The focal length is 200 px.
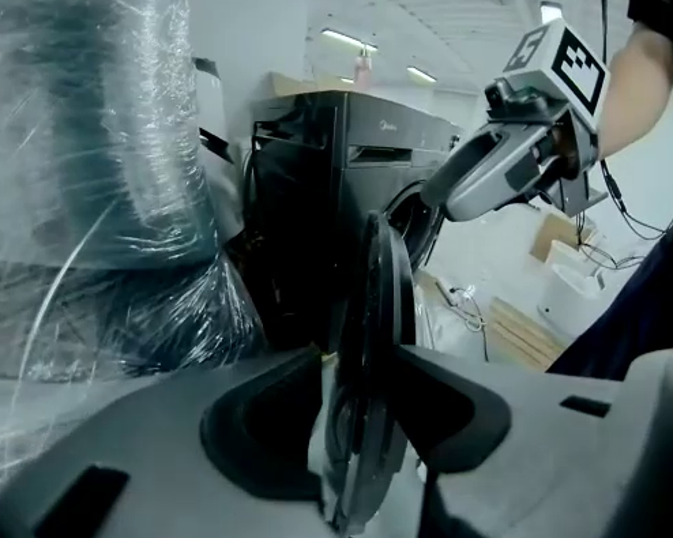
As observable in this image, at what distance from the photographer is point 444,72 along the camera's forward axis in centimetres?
319.9

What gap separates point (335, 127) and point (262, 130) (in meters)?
0.335

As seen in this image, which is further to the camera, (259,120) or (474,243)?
(474,243)

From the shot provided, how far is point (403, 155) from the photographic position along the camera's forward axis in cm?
41.0

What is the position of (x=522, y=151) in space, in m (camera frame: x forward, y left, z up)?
(0.091, -0.122, 0.075)

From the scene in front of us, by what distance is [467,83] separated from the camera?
3.321m

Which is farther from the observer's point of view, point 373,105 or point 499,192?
point 373,105

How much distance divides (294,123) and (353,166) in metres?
0.179

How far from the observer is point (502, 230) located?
2548mm

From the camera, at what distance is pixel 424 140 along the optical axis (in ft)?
1.379

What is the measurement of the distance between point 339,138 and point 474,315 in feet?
3.704

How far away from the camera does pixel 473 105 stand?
3805mm

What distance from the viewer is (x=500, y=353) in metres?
0.902

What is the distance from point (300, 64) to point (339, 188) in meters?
1.559

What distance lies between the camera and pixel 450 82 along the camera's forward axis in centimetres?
361.1

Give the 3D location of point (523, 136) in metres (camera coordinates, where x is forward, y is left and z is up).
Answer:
(0.092, -0.130, 0.090)

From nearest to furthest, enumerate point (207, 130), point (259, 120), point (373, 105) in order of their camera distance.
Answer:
point (373, 105), point (259, 120), point (207, 130)
